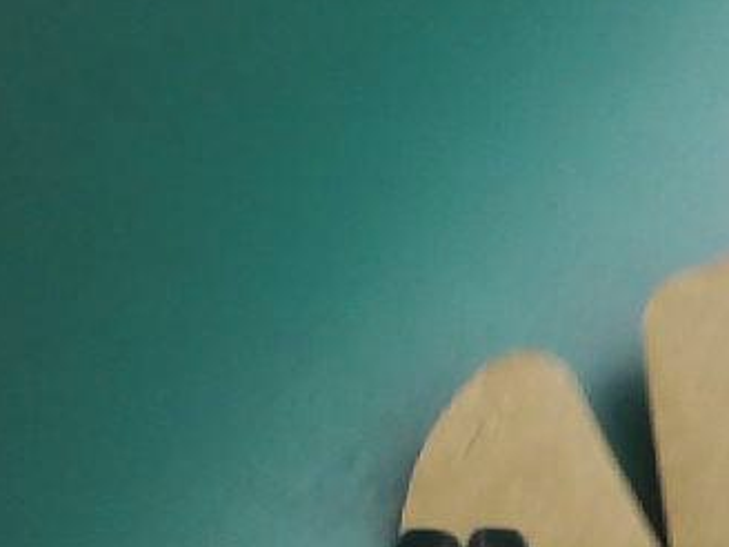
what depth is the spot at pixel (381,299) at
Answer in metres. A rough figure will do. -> 0.44
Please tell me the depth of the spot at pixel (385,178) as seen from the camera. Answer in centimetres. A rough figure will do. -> 46
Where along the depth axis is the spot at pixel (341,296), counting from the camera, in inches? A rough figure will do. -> 17
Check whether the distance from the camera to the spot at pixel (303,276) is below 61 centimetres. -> yes
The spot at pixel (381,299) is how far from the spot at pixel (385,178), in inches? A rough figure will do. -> 2
